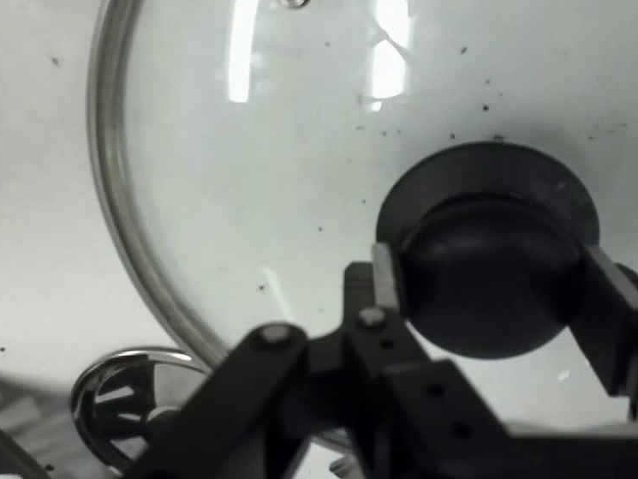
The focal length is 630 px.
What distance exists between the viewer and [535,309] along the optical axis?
157 mm

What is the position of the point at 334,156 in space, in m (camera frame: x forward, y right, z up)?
(0.215, 0.006, 0.029)

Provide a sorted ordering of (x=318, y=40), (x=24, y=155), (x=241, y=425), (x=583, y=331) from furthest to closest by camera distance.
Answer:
1. (x=24, y=155)
2. (x=318, y=40)
3. (x=583, y=331)
4. (x=241, y=425)

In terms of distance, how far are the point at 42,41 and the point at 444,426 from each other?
192 millimetres

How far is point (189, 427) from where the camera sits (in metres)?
0.097

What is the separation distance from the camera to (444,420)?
0.295ft

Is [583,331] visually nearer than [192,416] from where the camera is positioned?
No

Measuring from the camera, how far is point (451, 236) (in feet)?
0.508

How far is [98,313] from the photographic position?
27.4 cm

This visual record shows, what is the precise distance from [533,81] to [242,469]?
15.1 centimetres

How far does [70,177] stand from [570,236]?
18.0cm

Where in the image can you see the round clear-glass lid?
[495,88]

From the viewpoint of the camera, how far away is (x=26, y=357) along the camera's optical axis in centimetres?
29.5

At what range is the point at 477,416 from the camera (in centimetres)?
9.0

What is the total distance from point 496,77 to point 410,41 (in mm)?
30

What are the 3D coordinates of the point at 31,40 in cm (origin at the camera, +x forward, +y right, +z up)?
(21.6, -9.6, 6.7)

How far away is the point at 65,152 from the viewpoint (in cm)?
23.6

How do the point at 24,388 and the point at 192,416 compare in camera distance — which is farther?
the point at 24,388
